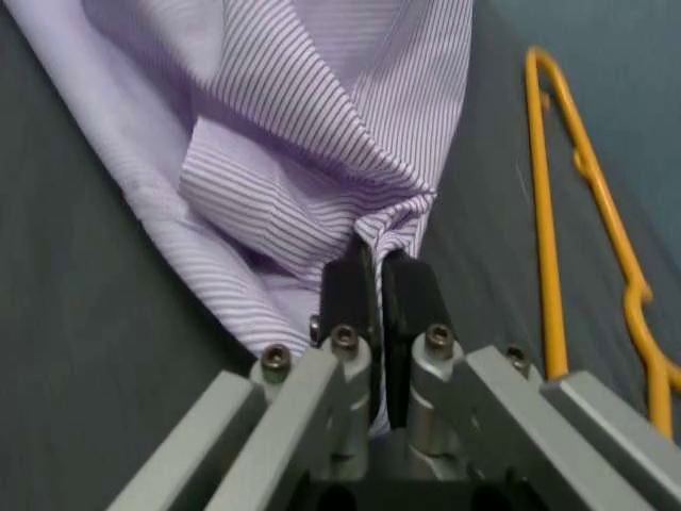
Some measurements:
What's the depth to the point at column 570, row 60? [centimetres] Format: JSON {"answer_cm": 46.5}
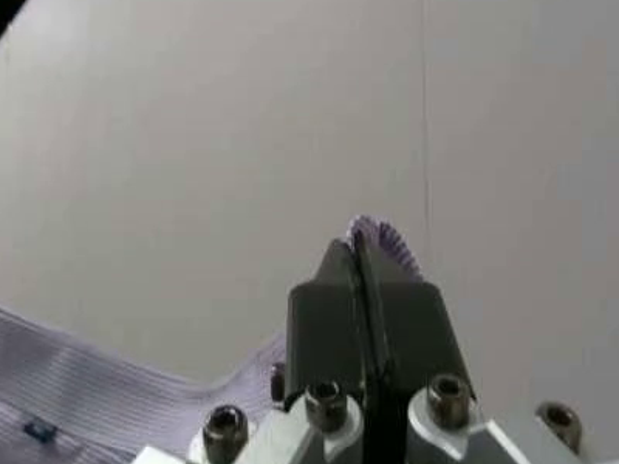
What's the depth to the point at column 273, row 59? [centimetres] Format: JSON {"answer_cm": 93.5}
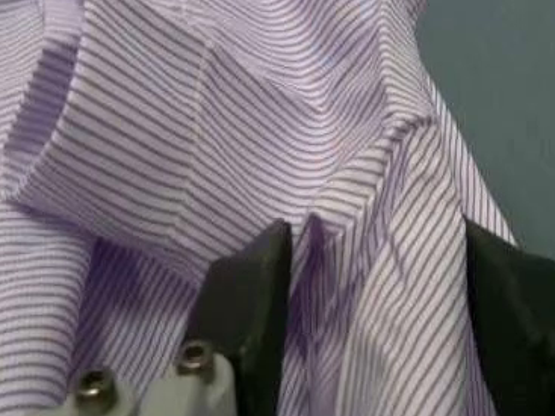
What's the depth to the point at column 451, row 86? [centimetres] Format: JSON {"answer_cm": 39.1}
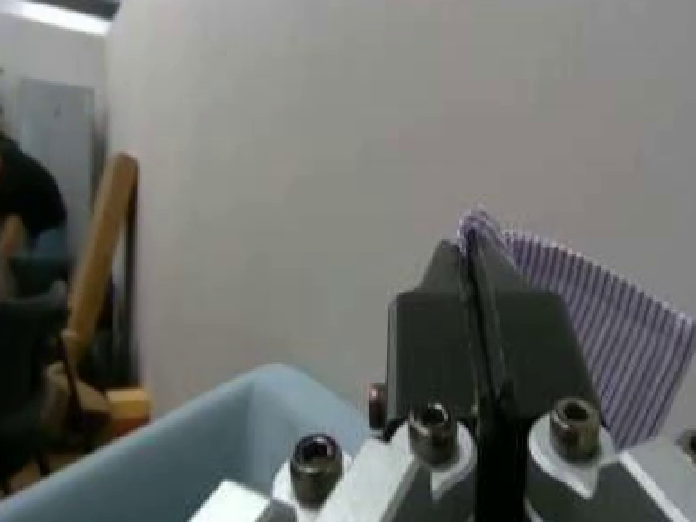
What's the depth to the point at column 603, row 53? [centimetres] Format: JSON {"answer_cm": 69.7}
